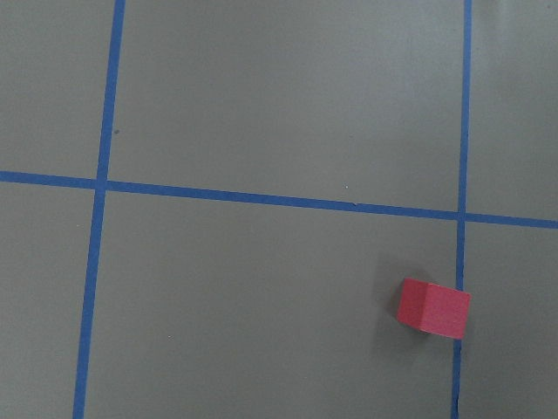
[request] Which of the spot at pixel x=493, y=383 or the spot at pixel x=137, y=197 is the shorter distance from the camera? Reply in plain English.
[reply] When the spot at pixel x=493, y=383 and the spot at pixel x=137, y=197 are compared by distance to the camera, the closer is the spot at pixel x=137, y=197.
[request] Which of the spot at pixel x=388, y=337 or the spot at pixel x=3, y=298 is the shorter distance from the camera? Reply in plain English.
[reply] When the spot at pixel x=388, y=337 and the spot at pixel x=3, y=298 are compared by distance to the camera, the closer is the spot at pixel x=3, y=298.
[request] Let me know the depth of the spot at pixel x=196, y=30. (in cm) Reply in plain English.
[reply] The depth at the spot at pixel x=196, y=30 is 43.0 cm.
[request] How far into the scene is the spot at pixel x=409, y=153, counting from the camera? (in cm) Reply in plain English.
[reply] From the lens, the spot at pixel x=409, y=153 is about 47.1 cm away.
